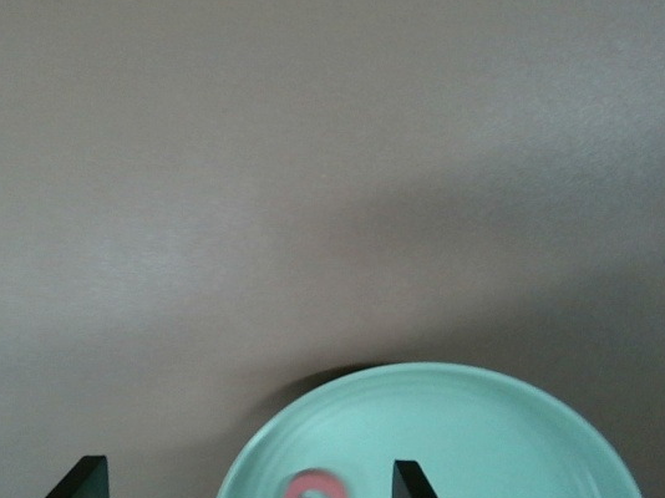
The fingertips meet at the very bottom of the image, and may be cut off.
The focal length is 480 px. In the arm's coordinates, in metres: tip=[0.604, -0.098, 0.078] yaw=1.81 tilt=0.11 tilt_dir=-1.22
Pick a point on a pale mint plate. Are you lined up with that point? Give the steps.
Pale mint plate: pixel (526, 421)
Spot straight below the gripper: (271, 428)
Gap right in the picture ≈ 0.116 m
Gap up in the picture ≈ -0.002 m
Picture right, in the arm's axes = (cos(yaw), sin(yaw)) = (cos(1.81), sin(1.81)) = (-0.237, 0.972)
Picture up, in the arm's axes = (-sin(yaw), cos(yaw)) = (-0.972, -0.237)
Move = gap right * picture right + gap up * picture up = 0.116 * (-0.237, 0.972) + (-0.002) * (-0.972, -0.237) = (-0.026, 0.113) m
New position = tip + move = (0.604, -0.098) + (-0.026, 0.113) = (0.578, 0.015) m
Distance to move = sqrt((-0.026)^2 + 0.113^2) = 0.116 m
Lined up (within 0.02 m)? 0.116 >= 0.02, so no
